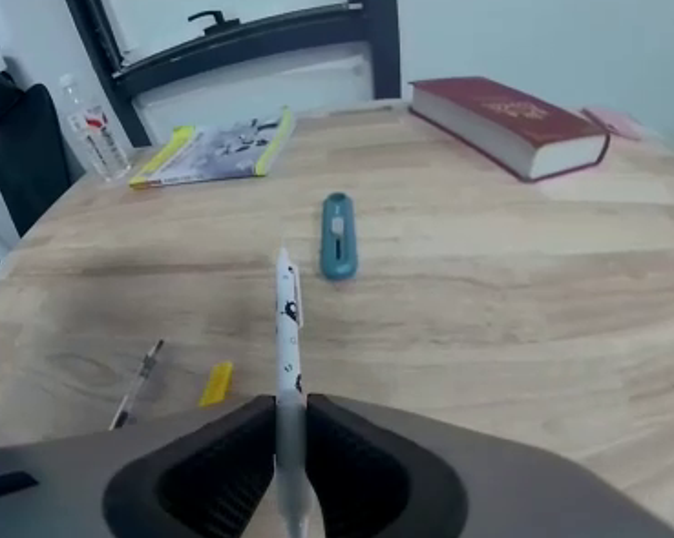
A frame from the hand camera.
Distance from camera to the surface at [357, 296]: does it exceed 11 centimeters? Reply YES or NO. YES
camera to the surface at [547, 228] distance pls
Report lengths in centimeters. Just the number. 24.1
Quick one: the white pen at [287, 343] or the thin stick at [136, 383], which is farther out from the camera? thin stick
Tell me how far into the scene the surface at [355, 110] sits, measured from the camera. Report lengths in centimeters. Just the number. 49.3
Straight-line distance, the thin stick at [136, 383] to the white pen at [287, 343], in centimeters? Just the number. 14.2
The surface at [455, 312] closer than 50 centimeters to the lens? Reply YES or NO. YES
